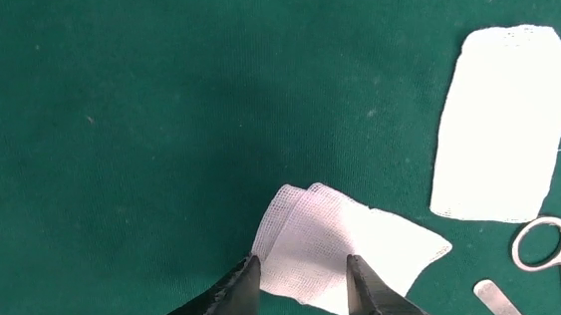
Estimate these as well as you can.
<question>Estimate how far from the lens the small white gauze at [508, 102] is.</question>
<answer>around 135 mm</answer>
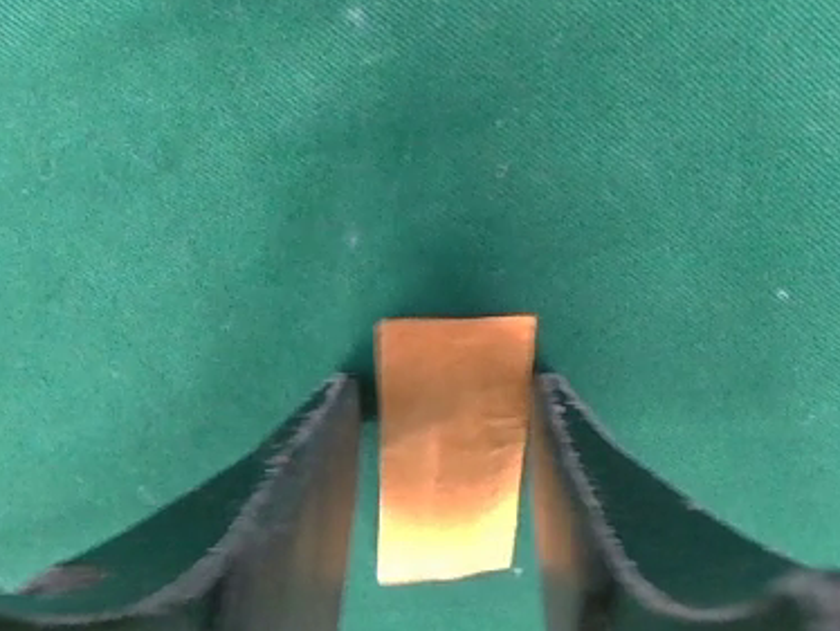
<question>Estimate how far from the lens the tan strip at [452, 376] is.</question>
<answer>around 142 mm</answer>
